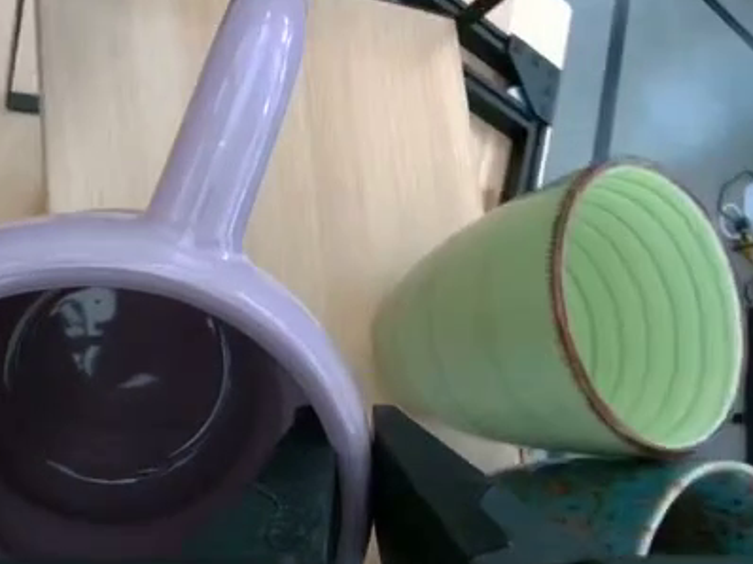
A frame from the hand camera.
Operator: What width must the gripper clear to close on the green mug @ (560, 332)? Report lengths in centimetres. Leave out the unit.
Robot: 7.7
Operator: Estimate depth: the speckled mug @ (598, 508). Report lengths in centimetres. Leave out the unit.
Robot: 15.7
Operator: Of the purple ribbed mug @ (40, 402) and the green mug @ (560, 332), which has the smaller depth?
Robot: purple ribbed mug
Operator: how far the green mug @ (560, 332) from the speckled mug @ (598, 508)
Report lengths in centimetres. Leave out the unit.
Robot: 4.7
